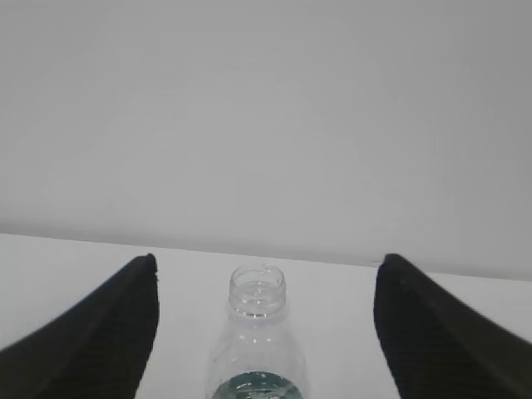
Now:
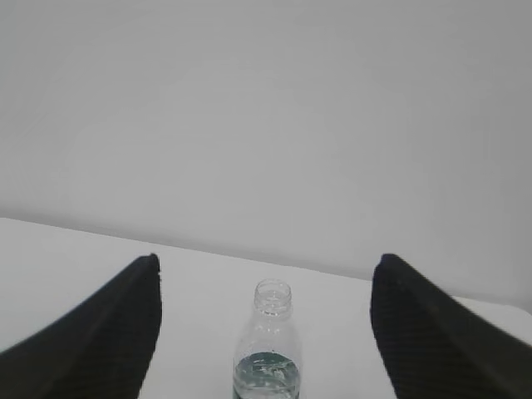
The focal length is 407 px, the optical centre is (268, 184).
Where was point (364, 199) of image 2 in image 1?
[365, 169]
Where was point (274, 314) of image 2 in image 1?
[262, 316]
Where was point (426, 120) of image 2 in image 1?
[435, 61]
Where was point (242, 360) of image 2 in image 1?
[218, 388]
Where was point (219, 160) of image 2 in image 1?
[185, 135]
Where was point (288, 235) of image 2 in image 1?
[275, 221]
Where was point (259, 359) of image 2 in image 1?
[245, 383]
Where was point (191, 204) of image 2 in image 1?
[156, 193]
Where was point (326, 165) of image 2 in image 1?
[316, 130]
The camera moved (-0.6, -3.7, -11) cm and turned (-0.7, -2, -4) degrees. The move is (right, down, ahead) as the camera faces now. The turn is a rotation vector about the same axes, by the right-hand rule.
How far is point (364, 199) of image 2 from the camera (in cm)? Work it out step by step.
Same point in image 1: (365, 169)
Lens distortion: small
With the camera's turn undone = (365, 169) rotated by (0.7, 2, 4) degrees = (381, 171)
Shift in y = 171 - 199 = -28 px
Pixels from centre = 171 - 184 = -13 px
Depth = (focal length · move down - pixels from centre · move ahead) / shift = (407 · (-3.7) - (-13) · (-11)) / (-28) = (-1505.9 - 143) / (-28) = -1648.9 / (-28) = 58.9 cm
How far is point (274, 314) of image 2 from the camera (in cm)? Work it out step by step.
Same point in image 1: (262, 316)
Lens distortion: small
With the camera's turn undone = (262, 316) rotated by (0.7, 2, 4) degrees = (267, 310)
Shift in x = 267 - 274 = -7 px, too small to triangulate
Depth ≈ 32.2 cm
